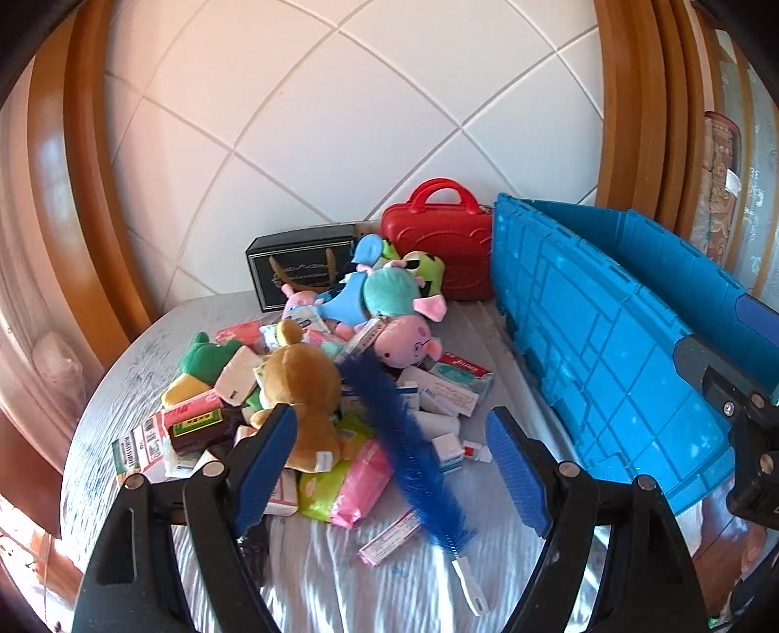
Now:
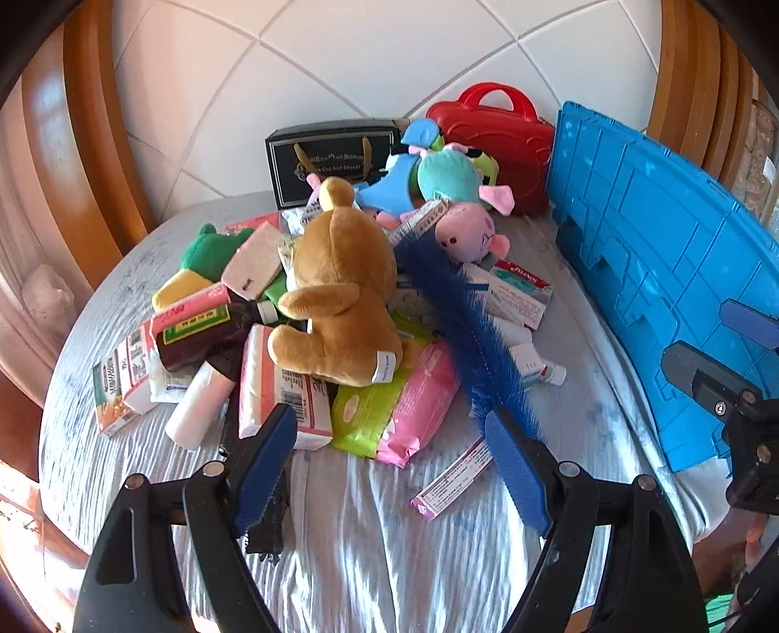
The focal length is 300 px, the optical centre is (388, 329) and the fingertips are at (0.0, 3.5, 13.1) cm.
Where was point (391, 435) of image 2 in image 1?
[339, 506]
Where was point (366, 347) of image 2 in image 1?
[309, 449]
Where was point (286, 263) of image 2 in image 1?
[260, 380]
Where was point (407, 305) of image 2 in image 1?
[355, 407]
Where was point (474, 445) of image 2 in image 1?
[406, 514]
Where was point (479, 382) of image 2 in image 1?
[404, 468]
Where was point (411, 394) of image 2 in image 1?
[353, 477]
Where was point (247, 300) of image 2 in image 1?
[234, 406]
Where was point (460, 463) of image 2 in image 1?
[393, 527]
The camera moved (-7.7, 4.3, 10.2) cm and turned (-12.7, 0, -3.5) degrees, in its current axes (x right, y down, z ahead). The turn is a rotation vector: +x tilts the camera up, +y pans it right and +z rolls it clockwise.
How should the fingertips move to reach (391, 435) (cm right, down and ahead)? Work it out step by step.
Same point in image 1: (339, 506)
Lens distortion: too large to triangulate
Estimated depth ≈ 26.9 cm
Right of the camera ≈ 0.2 cm
Down from the camera ≈ 9.9 cm
Offset = (right, down, depth) − fingertips = (0.2, 9.9, 26.9) − (0.0, 3.5, 13.1) = (0.2, 6.4, 13.8) cm
Between the fingers? no
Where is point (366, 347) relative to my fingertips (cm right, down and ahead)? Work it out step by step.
Same point in image 1: (309, 449)
Lens distortion: too large to triangulate
Estimated depth ≈ 22.8 cm
Right of the camera = (x − centre x) × depth ÷ focal length = (366 − 388) × 22.8 ÷ 300 = -1.7 cm
Down from the camera = (y − centre y) × depth ÷ focal length = (347 − 329) × 22.8 ÷ 300 = 1.4 cm
Offset = (right, down, depth) − fingertips = (-1.7, 1.4, 22.8) − (0.0, 3.5, 13.1) = (-1.7, -2.1, 9.7) cm
Between the fingers? no
